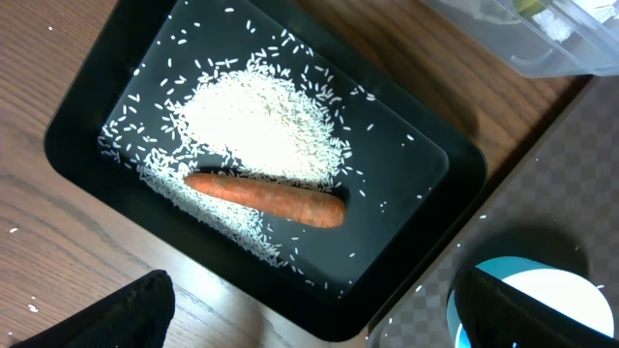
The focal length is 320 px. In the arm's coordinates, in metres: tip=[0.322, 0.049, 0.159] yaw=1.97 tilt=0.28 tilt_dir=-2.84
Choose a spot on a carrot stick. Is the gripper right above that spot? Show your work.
Carrot stick: at (312, 208)
Going straight down, the gripper lands at: (305, 179)
Error right in the picture: about 0.005 m
Error up in the picture: about -0.018 m
Picture right, in the arm's axes = (cos(yaw), sin(yaw)) = (cos(1.97), sin(1.97)) = (-0.389, 0.921)
Picture up, in the arm's axes = (-sin(yaw), cos(yaw)) = (-0.921, -0.389)
Move = error right * picture right + error up * picture up = 0.005 * (-0.389, 0.921) + (-0.018) * (-0.921, -0.389) = (0.015, 0.012) m
New position = tip + move = (0.322, 0.049) + (0.015, 0.012) = (0.337, 0.061) m
Length of the move = sqrt(0.015^2 + 0.012^2) = 0.019 m
Lined up (within 0.02 m)? 0.019 < 0.02, so yes
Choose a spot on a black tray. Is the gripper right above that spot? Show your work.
Black tray: at (394, 238)
Going straight down, the gripper lands at: (305, 179)
Error right in the picture: about 0.076 m
Error up in the picture: about -0.051 m
Picture right, in the arm's axes = (cos(yaw), sin(yaw)) = (cos(1.97), sin(1.97)) = (-0.389, 0.921)
Picture up, in the arm's axes = (-sin(yaw), cos(yaw)) = (-0.921, -0.389)
Move = error right * picture right + error up * picture up = 0.076 * (-0.389, 0.921) + (-0.051) * (-0.921, -0.389) = (0.017, 0.090) m
New position = tip + move = (0.322, 0.049) + (0.017, 0.090) = (0.339, 0.139) m
Length of the move = sqrt(0.017^2 + 0.090^2) = 0.092 m
Lined up (within 0.02 m)? 0.092 >= 0.02, so no
